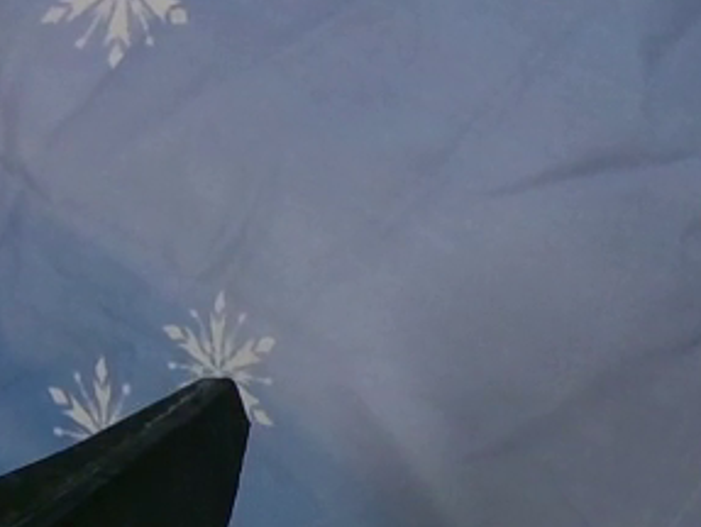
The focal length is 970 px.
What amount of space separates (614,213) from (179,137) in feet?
0.324

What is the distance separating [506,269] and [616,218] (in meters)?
0.026

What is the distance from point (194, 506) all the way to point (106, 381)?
0.116m

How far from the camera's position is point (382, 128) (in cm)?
20.6

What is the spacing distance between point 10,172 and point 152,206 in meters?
0.049

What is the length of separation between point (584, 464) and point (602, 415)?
0.012 m

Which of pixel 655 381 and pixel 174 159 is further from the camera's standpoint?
pixel 174 159

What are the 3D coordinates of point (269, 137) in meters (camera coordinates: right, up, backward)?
(-0.017, 0.027, -0.214)

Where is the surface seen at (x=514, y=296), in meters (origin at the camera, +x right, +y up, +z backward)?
(0.035, -0.007, -0.200)

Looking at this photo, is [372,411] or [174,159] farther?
[174,159]

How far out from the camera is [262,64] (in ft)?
0.714

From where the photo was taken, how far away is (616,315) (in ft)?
0.649

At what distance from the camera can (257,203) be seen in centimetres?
21.6

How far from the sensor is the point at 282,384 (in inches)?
8.31

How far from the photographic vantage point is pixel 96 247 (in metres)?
0.241

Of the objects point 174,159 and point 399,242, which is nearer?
point 399,242

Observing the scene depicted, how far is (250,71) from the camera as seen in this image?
0.717ft

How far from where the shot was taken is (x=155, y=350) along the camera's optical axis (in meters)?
0.233

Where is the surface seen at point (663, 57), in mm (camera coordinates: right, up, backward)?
(65, 44, -195)

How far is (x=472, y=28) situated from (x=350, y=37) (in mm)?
27

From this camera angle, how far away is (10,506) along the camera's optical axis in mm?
101
